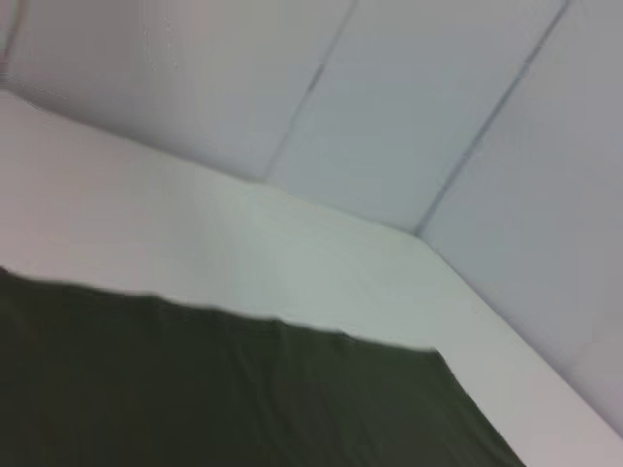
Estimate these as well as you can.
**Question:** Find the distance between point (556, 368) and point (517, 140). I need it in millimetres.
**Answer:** 402

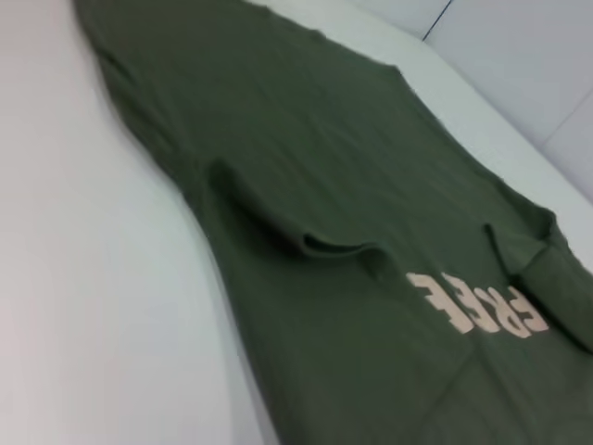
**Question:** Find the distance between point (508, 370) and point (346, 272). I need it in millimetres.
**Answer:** 131

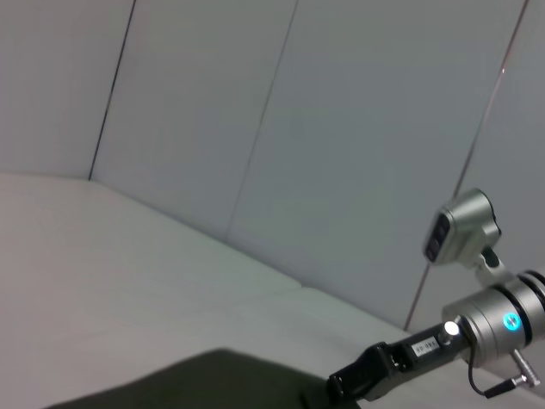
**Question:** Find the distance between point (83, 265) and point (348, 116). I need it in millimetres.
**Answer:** 508

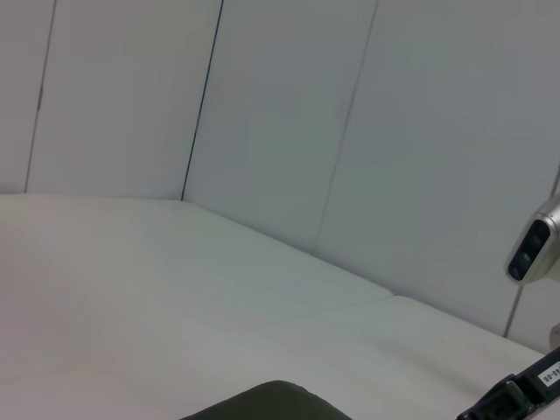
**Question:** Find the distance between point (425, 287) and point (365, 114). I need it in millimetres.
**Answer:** 341

